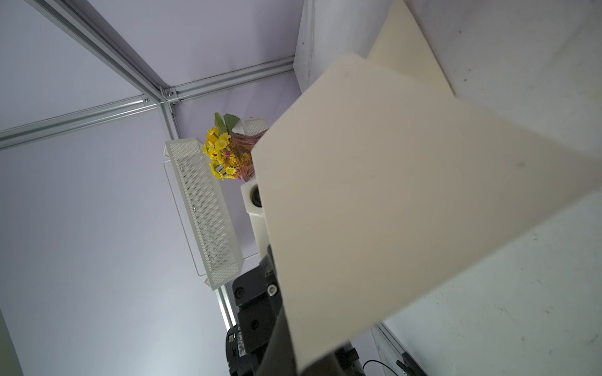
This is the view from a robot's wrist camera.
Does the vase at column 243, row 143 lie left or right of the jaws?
left
